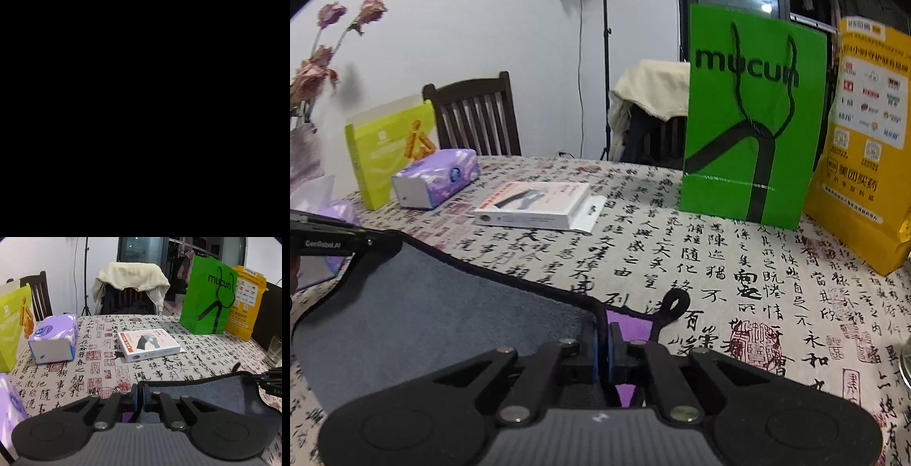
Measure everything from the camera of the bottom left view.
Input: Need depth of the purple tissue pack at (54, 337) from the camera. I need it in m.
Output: 0.21
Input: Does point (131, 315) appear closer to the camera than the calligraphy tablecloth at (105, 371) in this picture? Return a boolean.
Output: False
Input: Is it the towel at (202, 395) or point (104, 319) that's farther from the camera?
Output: point (104, 319)
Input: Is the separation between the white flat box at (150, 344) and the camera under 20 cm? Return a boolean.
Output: False
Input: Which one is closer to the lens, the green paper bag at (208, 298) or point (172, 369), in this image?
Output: point (172, 369)
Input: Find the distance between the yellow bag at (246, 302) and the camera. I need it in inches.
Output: 15
